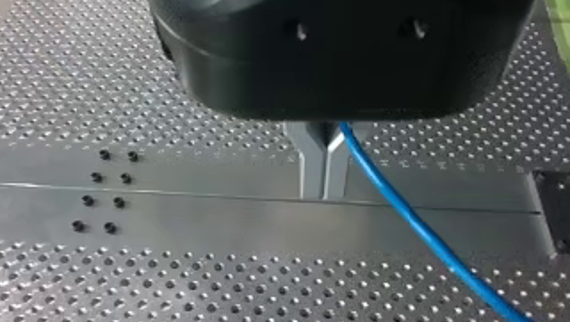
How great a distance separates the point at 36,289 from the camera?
0.471 metres

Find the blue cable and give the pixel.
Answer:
(431,246)

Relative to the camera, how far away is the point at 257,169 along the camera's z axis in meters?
0.563

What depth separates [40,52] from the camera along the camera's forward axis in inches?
26.83

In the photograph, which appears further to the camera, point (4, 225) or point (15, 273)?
point (4, 225)

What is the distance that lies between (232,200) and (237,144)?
7.4 cm

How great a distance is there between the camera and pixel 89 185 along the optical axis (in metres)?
0.545

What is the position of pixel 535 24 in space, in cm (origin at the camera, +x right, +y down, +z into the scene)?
(33.6, -18.4, 73.5)

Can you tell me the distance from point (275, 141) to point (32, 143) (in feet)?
0.854

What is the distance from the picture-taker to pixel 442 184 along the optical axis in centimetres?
55.6

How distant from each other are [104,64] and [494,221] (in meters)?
0.482

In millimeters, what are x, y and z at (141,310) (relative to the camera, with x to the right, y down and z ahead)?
(-122, 128, 460)

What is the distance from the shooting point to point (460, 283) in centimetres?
48.4

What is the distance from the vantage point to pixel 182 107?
62.2 centimetres

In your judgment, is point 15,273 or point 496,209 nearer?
point 15,273

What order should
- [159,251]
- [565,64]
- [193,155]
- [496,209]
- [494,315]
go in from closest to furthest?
1. [494,315]
2. [159,251]
3. [496,209]
4. [193,155]
5. [565,64]

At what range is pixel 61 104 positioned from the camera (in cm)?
62.1

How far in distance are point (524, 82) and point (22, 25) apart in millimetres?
643
